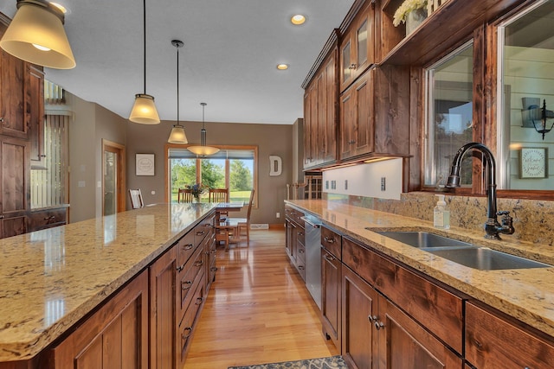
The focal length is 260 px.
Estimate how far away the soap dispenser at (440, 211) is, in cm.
153.6
